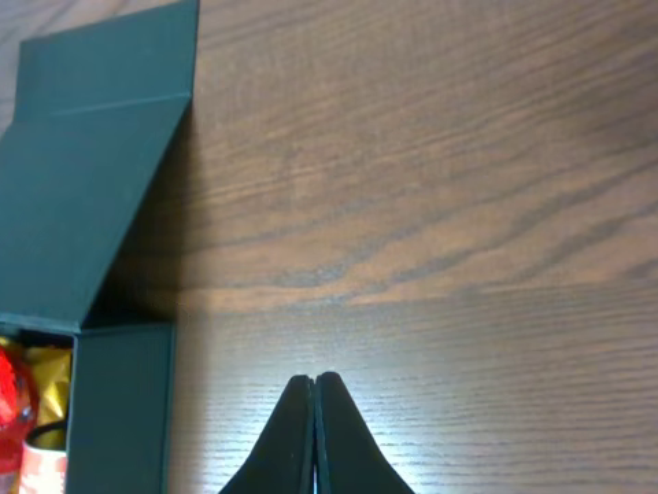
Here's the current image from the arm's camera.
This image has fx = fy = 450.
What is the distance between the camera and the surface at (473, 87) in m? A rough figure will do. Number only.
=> 0.25
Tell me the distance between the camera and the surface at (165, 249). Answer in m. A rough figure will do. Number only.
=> 0.32
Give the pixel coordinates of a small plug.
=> can't see any small plug
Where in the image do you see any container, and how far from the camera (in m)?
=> (121, 404), 0.27 metres
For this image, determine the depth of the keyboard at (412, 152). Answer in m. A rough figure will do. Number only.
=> no keyboard in view
